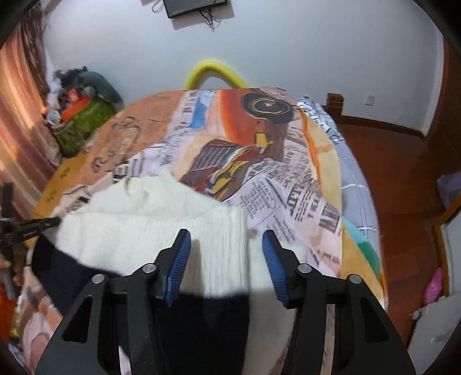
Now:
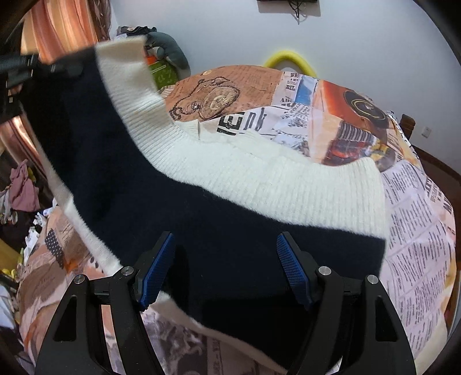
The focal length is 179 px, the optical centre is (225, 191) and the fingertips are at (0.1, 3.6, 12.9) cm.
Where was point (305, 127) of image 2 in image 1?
[172, 163]
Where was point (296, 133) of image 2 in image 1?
[163, 172]
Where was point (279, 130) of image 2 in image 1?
[151, 172]
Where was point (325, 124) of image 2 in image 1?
[185, 154]
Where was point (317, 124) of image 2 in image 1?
[181, 157]
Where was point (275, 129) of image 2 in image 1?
[149, 172]
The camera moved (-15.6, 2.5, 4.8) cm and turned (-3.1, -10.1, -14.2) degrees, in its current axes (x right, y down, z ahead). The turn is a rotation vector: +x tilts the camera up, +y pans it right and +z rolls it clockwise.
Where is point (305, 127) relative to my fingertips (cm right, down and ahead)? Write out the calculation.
Match in image 1: (172, 163)
Lens distortion: too large to triangulate
Depth ≈ 25.7 cm
Right of the camera ≈ 13.2 cm
Down from the camera ≈ -10.6 cm
Offset = (right, down, depth) - fingertips = (13.2, -10.6, 25.7) - (0.1, 3.6, 12.9) = (13.1, -14.2, 12.8) cm
Would the fingertips close on that exact spot? no
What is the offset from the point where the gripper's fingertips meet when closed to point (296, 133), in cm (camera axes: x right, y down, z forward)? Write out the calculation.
Match in image 1: (163, 172)
Lens distortion: too large to triangulate
Depth ≈ 25.5 cm
Right of the camera ≈ 11.3 cm
Down from the camera ≈ -9.2 cm
Offset = (right, down, depth) - fingertips = (11.3, -9.2, 25.5) - (0.1, 3.6, 12.9) = (11.2, -12.8, 12.6) cm
Would the fingertips close on that exact spot? no
